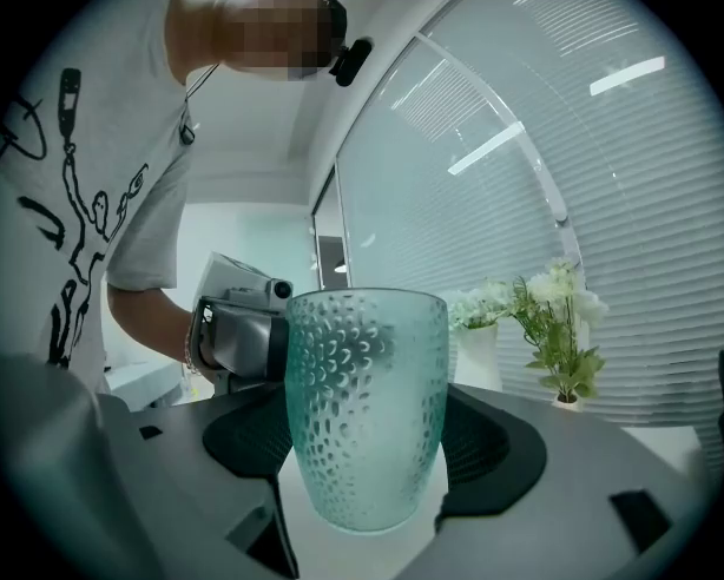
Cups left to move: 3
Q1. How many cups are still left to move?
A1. 3 cups

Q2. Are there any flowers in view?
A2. Yes, white ones.

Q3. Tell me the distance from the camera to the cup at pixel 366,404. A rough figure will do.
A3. 0.05m

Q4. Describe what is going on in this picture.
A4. A pale green textured glass cup stands upright between the dark pads of a gripper. Behind it, a person in a white T-shirt with a black line drawing has a grey device at their hand. White flowers stand in the background near a glass partition with blinds.

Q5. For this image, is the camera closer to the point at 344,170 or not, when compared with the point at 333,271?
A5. Yes

